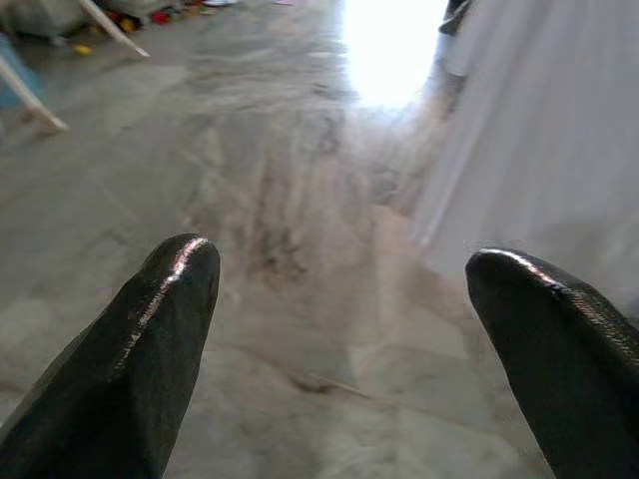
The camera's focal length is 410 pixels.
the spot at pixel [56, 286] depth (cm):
91.8
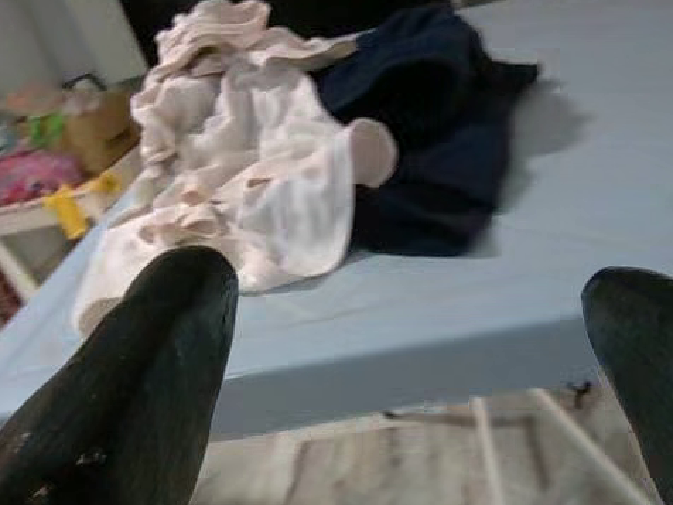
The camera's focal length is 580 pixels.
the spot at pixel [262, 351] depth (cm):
26.5
